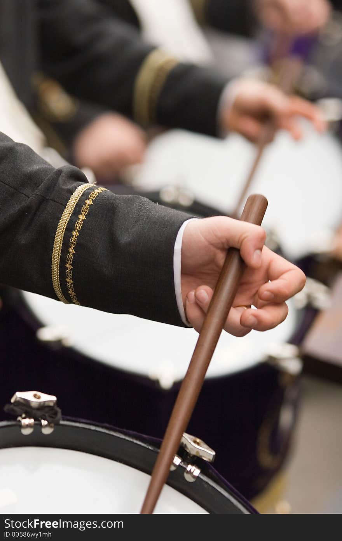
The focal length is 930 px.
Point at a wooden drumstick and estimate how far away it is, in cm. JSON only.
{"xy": [201, 357], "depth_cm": 82.6}
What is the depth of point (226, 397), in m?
1.171
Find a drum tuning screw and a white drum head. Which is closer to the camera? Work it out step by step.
Drum tuning screw: pixel (197, 448), depth ≈ 82.8 cm
White drum head: pixel (150, 341), depth ≈ 119.2 cm
Compare the depths: 82.8 < 119.2
Closer: drum tuning screw
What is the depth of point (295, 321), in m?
1.276
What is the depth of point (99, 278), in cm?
91.0
